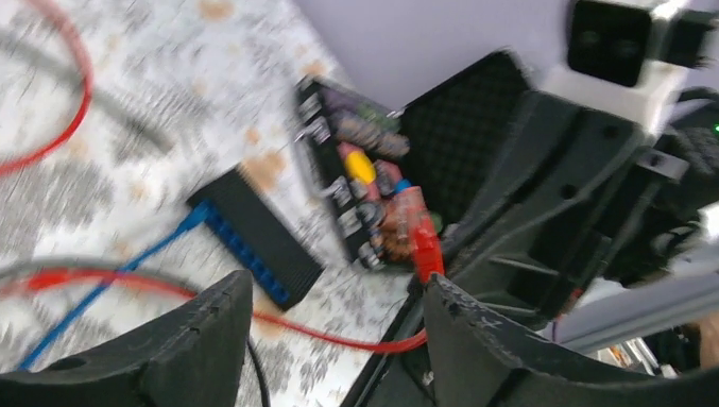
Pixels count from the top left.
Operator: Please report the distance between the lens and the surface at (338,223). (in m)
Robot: 0.567 m
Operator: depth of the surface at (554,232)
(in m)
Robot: 0.224 m
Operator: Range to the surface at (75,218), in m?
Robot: 0.334 m
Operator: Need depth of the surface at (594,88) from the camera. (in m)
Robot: 0.235 m
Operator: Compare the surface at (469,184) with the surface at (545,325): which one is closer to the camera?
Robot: The surface at (545,325)
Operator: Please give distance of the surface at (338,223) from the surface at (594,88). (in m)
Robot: 0.372 m
